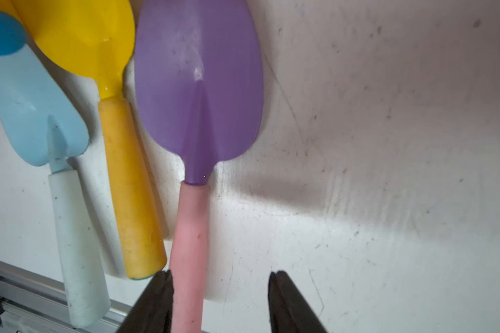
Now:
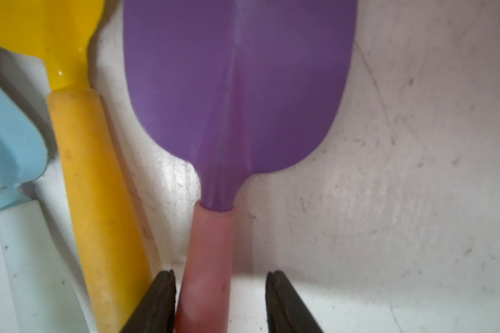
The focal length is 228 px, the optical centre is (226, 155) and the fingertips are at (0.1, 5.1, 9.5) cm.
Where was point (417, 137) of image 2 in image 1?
[320, 153]
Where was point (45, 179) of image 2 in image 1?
[83, 157]
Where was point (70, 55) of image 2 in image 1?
[112, 77]
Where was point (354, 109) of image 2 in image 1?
[281, 130]
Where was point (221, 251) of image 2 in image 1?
[199, 213]
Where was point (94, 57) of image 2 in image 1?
[125, 79]
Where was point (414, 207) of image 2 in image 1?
[321, 199]
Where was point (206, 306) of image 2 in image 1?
[188, 248]
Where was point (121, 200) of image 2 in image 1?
[140, 169]
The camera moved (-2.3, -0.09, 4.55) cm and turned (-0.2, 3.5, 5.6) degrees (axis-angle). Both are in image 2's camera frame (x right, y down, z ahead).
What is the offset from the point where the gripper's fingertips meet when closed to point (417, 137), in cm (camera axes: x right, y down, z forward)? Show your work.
Same point in image 1: (320, 153)
Lens distortion: small
Corrected for the turn = (320, 153) rotated by (0.2, -3.5, -5.6) degrees = (303, 144)
Parallax in x = 303 - 417 = -114 px
Pixels from centre = 303 - 226 = 77 px
Depth = (focal length · move right - pixels from centre · move ahead) / parallax = (228 · (-2.3) - 77 · 4.55) / (-114) = (-524.4 - 350.35) / (-114) = -874.75 / (-114) = 7.7 cm
Right of the camera = (x - centre x) · depth / focal length = (417 - 226) · 7.7 / 228 = 6.5 cm
Down from the camera = (y - centre y) · depth / focal length = (137 - 155) · 7.7 / 228 = -0.6 cm
From the fingertips = (right, down, depth) - fingertips = (6.5, -0.6, 7.7) - (0.1, 5.1, 9.5) = (6.4, -5.7, -1.8) cm
Between the fingers? no
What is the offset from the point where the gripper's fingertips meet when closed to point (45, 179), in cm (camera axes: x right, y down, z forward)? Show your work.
Same point in image 1: (83, 157)
Lens distortion: small
Corrected for the turn = (83, 157) rotated by (0.2, -3.5, -5.6) degrees = (64, 171)
Parallax in x = 64 - 45 = 19 px
Pixels from centre = 64 - 226 = -162 px
Depth = (focal length · move right - pixels from centre · move ahead) / parallax = (228 · (-2.3) - (-162) · 4.55) / 19 = (-524.4 - (-737.1)) / 19 = 212.7 / 19 = 11.2 cm
Right of the camera = (x - centre x) · depth / focal length = (45 - 226) · 11.2 / 228 = -8.9 cm
Down from the camera = (y - centre y) · depth / focal length = (179 - 155) · 11.2 / 228 = 1.2 cm
From the fingertips = (right, down, depth) - fingertips = (-8.9, 1.2, 11.2) - (0.1, 5.1, 9.5) = (-9.0, -3.9, 1.7) cm
Between the fingers? no
